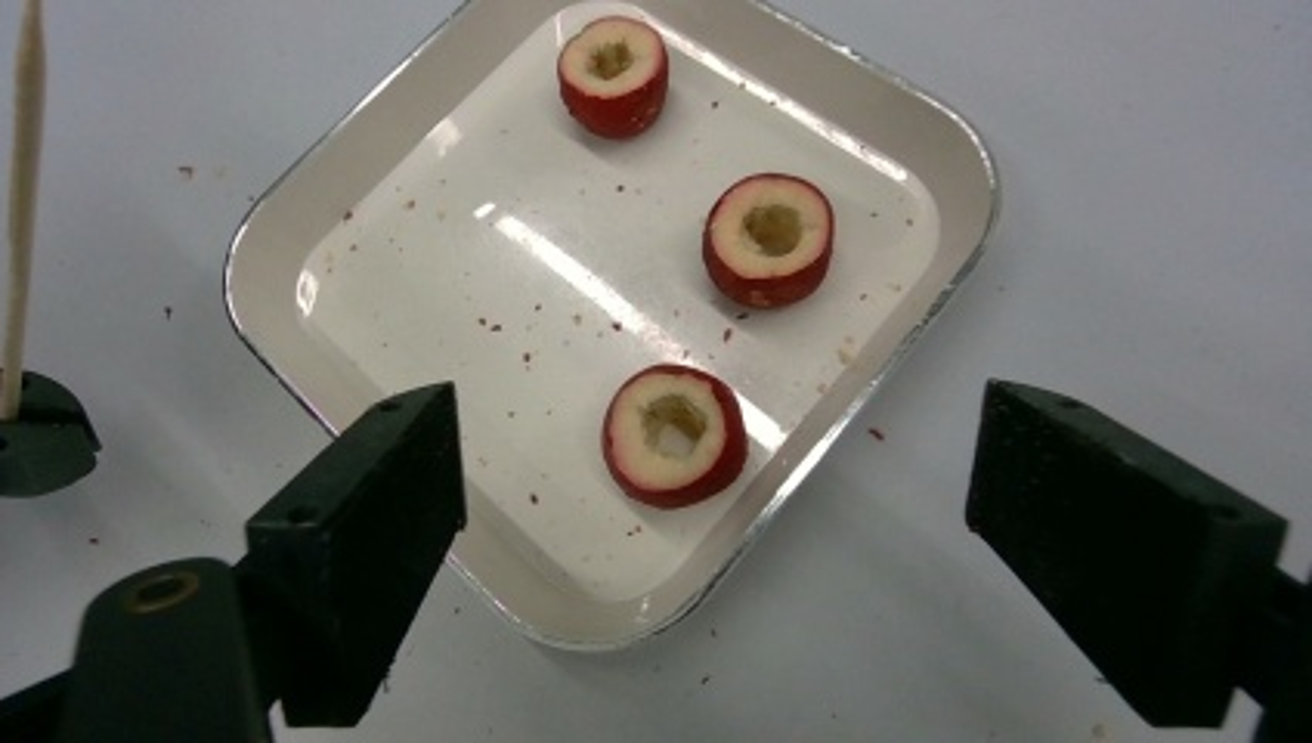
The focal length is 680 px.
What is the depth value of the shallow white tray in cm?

18.0 centimeters

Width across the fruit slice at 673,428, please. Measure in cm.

2.9 centimeters

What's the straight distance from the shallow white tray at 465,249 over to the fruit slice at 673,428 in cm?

7.8 centimeters

